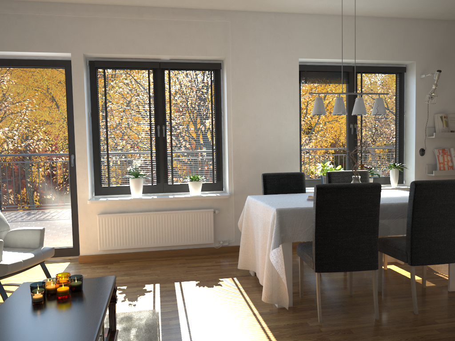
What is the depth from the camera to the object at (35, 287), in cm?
212.9
